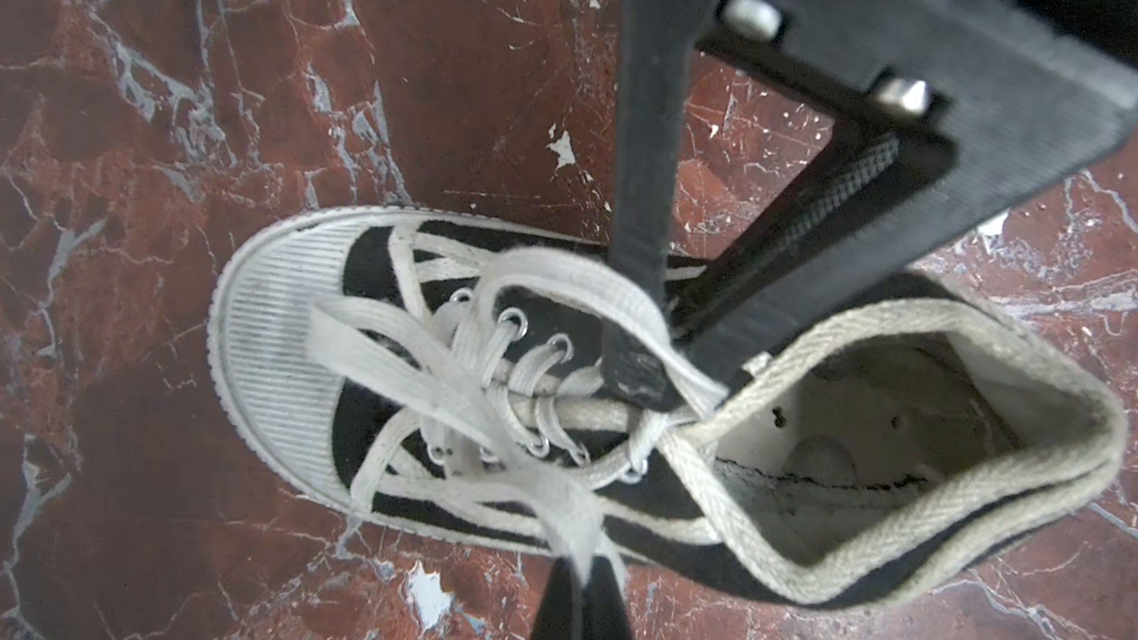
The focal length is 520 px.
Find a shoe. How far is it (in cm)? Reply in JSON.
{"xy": [898, 443], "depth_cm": 16.0}
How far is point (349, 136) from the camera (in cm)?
19.1
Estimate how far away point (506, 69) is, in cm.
19.0
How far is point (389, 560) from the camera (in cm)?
18.6
